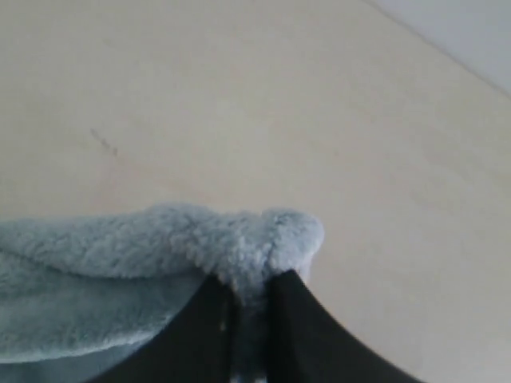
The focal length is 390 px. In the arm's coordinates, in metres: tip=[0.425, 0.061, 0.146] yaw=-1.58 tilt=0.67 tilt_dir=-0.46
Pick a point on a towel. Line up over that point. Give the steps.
Towel: pixel (93, 285)
Going straight down, the gripper lands at: (171, 273)
Offset right in the image ≈ -0.045 m
Offset up in the image ≈ -0.002 m
Image right, in the arm's axes = (cos(yaw), sin(yaw)) = (cos(-1.58), sin(-1.58)) = (-0.009, -1.000)
Image up, in the arm's axes = (-sin(yaw), cos(yaw)) = (1.000, -0.009)
Move = offset right × image right + offset up × image up = -0.045 × (-0.009, -1.000) + (-0.002) × (1.000, -0.009) = (-0.002, 0.045) m
Target = tip + move = (0.425, 0.061) + (-0.002, 0.045) = (0.423, 0.106) m
Distance to move = √((-0.002)² + 0.045²) = 0.045 m
Lined up already (within 0.02 m)? 0.045 ≥ 0.02, so no
